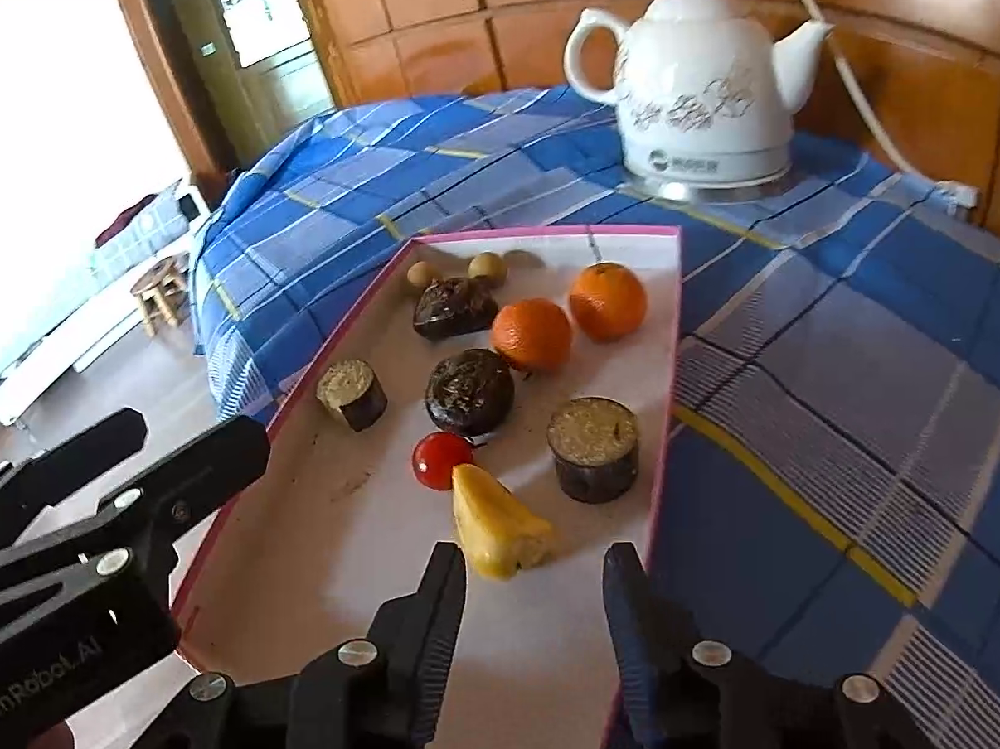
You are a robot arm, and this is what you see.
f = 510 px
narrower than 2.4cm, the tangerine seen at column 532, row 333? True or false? False.
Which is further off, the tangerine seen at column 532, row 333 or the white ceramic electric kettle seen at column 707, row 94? white ceramic electric kettle
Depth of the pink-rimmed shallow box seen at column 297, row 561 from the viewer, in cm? 21.3
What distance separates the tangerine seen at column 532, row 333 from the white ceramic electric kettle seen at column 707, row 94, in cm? 23.6
